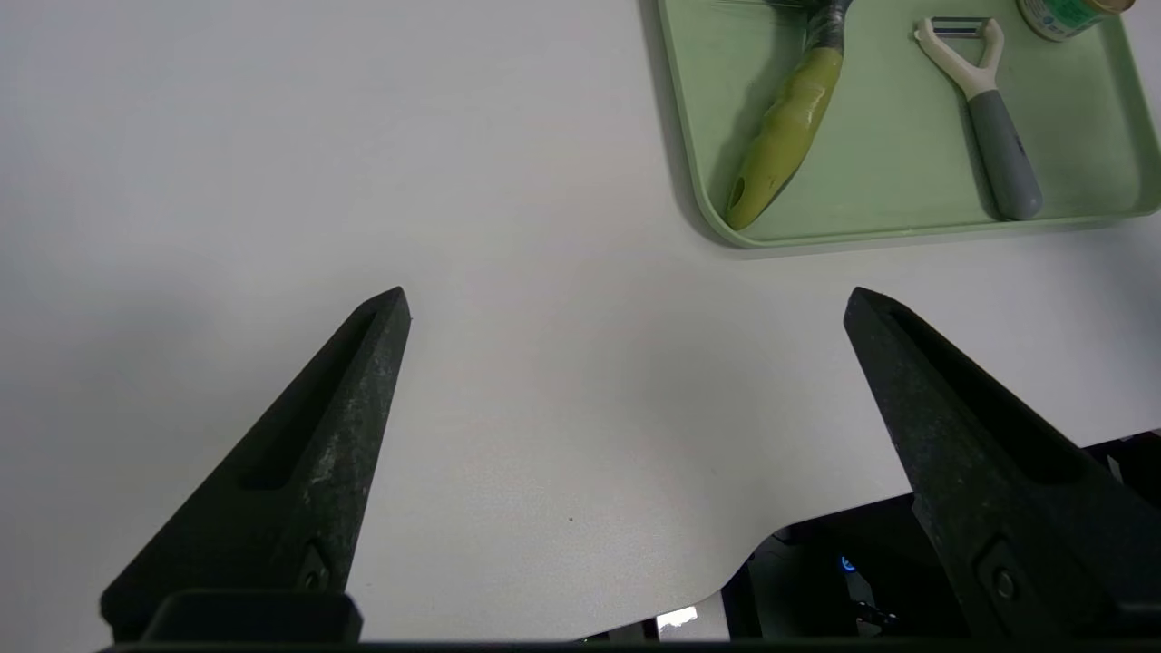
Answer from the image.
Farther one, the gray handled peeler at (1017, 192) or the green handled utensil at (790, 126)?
The gray handled peeler.
